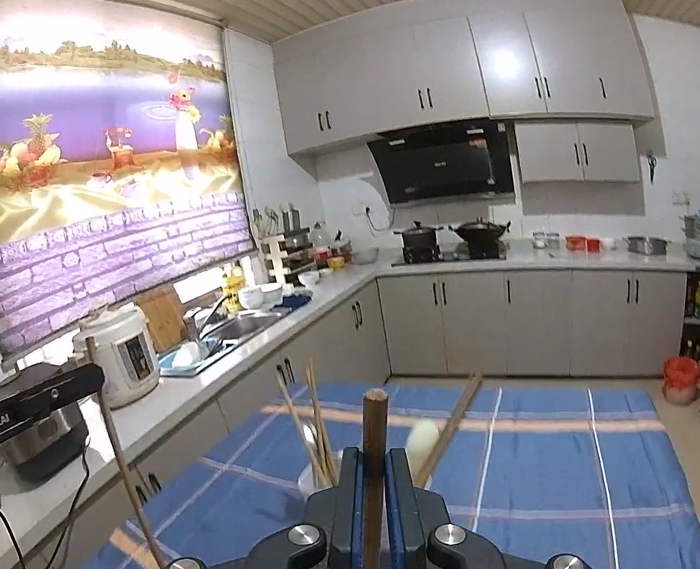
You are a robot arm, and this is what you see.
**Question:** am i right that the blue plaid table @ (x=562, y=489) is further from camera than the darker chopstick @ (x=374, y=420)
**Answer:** yes

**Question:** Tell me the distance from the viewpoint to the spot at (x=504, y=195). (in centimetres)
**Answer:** Close to 249.4 cm.

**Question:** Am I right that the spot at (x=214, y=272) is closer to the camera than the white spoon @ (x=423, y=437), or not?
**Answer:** no

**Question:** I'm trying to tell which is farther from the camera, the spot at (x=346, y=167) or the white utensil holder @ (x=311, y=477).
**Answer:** I'd go with the spot at (x=346, y=167).

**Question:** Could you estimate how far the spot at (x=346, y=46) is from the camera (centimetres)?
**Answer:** Approximately 228.8 cm.

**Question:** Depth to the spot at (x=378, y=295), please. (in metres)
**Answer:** Approximately 2.447 m.

